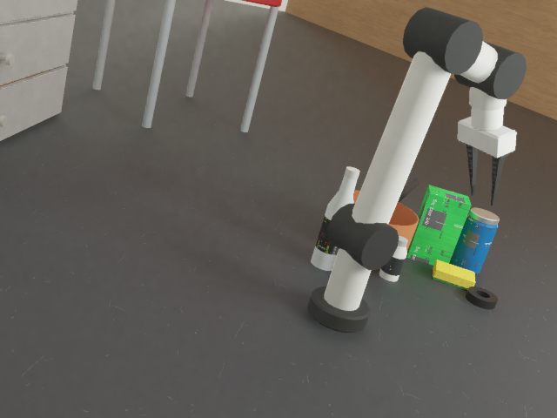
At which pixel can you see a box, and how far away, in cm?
[439, 225], 170.0 cm

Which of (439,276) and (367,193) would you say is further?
(439,276)

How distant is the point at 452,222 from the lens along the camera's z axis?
1.69 metres

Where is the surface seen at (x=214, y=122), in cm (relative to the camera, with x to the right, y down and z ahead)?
(-22.2, -30.1, 244.0)

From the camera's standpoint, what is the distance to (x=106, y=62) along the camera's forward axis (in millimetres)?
2863

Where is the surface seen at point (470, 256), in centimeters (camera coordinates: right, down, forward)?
(47.0, 11.6, 171.9)

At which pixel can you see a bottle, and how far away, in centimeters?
(395,262), 156.8 centimeters

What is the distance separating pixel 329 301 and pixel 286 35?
407.3 centimetres

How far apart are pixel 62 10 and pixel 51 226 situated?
744 mm

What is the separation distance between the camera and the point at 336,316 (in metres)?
1.30

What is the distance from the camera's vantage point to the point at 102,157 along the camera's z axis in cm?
184.4

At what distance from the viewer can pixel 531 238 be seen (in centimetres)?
214.6

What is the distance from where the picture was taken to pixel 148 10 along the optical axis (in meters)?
4.53

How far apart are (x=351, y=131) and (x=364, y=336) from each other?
1614 mm

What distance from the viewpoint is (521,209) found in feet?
7.93

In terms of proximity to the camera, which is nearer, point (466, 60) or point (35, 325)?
point (35, 325)

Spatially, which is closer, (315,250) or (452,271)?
(315,250)

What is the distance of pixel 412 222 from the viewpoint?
1708mm

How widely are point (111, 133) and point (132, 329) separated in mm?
1017
